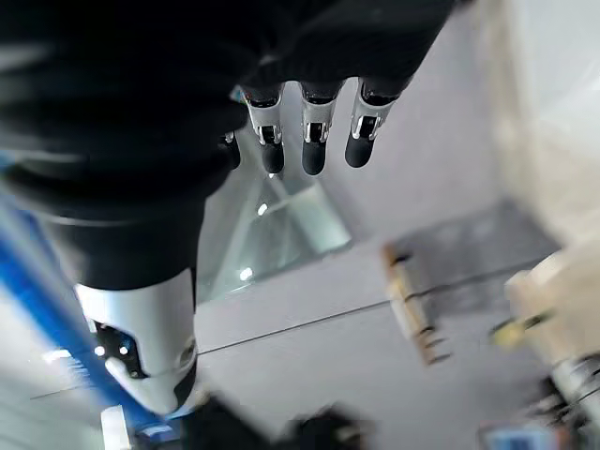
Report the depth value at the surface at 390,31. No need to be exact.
8 centimeters.
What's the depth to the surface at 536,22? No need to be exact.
30 centimeters.
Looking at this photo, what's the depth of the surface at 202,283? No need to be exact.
79 centimeters.
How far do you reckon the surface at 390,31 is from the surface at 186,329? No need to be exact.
11 centimeters.
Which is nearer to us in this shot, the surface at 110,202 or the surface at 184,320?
The surface at 110,202.
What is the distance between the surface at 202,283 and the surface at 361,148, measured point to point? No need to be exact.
69 centimeters.
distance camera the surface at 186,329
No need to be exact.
10 centimeters.
